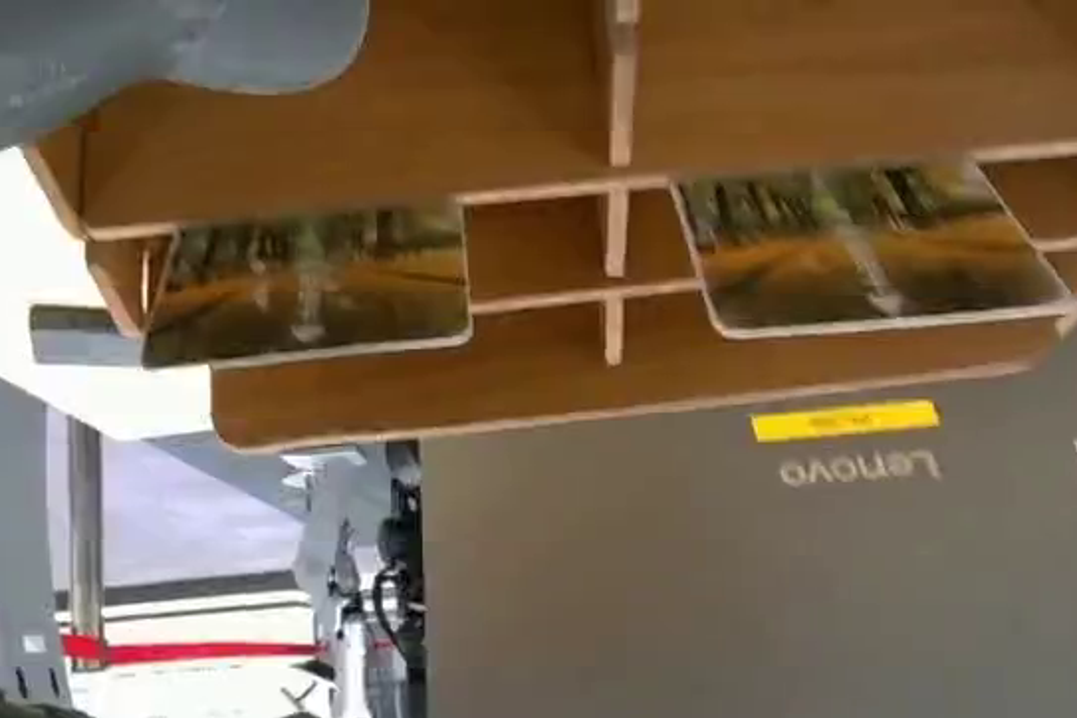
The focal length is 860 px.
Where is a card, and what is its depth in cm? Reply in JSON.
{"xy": [837, 248], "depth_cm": 15.0}
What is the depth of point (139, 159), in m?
0.163
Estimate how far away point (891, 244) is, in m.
0.150
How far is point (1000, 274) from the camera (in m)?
0.144
